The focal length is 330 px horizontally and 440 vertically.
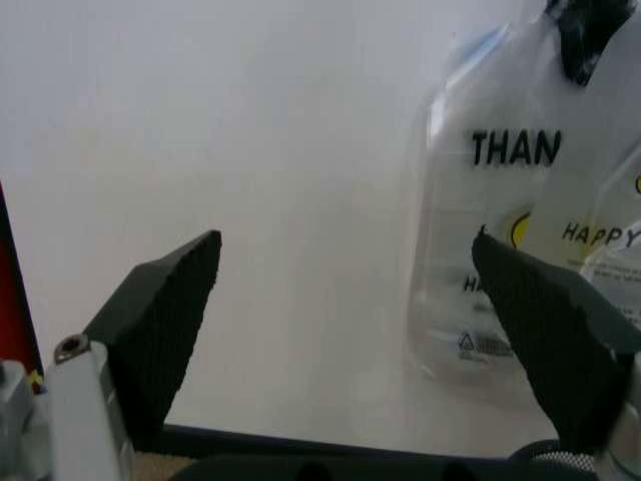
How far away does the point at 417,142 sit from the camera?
437mm

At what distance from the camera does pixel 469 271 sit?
0.442m

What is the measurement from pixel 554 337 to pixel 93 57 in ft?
1.809

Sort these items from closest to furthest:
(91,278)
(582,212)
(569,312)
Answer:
(569,312) → (582,212) → (91,278)

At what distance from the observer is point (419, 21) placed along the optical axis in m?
0.402

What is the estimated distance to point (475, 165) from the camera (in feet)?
1.348

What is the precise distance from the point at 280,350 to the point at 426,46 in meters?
0.394

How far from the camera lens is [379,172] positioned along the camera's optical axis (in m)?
0.451

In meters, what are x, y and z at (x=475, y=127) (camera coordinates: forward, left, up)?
(0.399, -0.192, 0.106)

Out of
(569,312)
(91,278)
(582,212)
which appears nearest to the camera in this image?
(569,312)

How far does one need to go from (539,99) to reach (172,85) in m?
0.469

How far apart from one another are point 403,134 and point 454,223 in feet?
0.366

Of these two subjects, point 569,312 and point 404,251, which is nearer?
point 569,312

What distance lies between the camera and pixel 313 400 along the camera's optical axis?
0.551 metres

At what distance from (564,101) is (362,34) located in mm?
250

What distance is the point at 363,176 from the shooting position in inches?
17.85

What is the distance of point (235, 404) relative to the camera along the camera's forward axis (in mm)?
565

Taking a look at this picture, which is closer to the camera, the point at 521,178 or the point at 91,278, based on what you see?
the point at 521,178

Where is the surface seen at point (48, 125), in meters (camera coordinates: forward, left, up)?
(0.464, 0.393, 0.126)

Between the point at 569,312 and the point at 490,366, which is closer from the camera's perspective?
the point at 569,312

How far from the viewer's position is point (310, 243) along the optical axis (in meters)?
0.482

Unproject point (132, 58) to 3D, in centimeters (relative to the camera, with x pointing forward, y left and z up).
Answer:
(43.5, 25.3, 18.6)

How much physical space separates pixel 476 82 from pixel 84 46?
1.678ft
